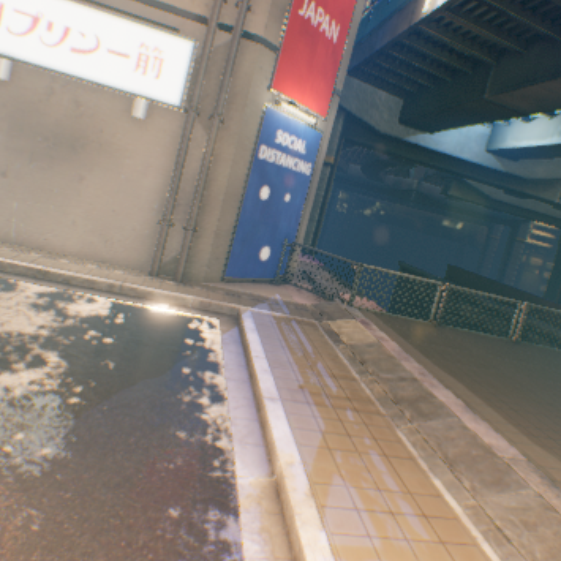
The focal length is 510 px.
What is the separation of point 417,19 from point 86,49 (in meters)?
11.1

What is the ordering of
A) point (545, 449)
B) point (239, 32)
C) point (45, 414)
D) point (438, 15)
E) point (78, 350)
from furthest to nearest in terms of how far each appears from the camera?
point (438, 15) > point (239, 32) > point (78, 350) > point (545, 449) > point (45, 414)

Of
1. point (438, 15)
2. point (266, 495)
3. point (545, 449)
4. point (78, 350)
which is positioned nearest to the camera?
point (266, 495)

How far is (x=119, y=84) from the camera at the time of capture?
35.7 feet

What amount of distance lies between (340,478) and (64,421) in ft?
9.11

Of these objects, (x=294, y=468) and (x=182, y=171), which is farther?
(x=182, y=171)

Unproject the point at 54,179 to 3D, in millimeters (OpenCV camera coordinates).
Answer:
(-4767, -2223, 11319)

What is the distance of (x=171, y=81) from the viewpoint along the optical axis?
10985mm

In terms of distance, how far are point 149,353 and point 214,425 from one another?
2.16 metres

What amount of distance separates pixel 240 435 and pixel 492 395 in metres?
4.58

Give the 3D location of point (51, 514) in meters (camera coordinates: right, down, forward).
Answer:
(-1.65, 1.70, 4.04)

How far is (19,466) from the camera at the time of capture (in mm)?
4498

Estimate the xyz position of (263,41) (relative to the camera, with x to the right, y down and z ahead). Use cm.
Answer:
(-34, -546, 1130)

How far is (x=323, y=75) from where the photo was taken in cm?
1328

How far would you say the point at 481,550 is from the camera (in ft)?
14.1

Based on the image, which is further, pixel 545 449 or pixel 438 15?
pixel 438 15

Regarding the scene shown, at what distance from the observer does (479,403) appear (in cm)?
759

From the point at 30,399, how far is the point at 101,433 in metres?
0.95

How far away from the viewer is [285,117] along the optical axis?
12604 millimetres

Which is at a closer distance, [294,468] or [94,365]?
[294,468]

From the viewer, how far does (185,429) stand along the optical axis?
5.70 metres

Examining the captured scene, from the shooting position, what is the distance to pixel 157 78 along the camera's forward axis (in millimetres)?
10935

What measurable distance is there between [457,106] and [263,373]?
16864 mm
